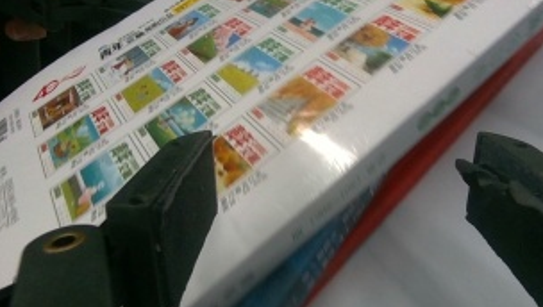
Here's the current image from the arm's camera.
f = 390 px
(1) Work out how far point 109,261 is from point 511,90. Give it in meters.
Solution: Roughly 0.188 meters.
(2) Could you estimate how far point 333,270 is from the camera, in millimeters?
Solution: It's 157 millimeters away.
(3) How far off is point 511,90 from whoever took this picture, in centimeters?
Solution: It's 17.9 centimeters away.
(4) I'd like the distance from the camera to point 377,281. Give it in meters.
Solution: The camera is 0.149 meters from point 377,281.
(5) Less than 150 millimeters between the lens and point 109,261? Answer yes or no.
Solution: Yes
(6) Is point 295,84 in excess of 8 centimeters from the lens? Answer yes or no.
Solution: Yes
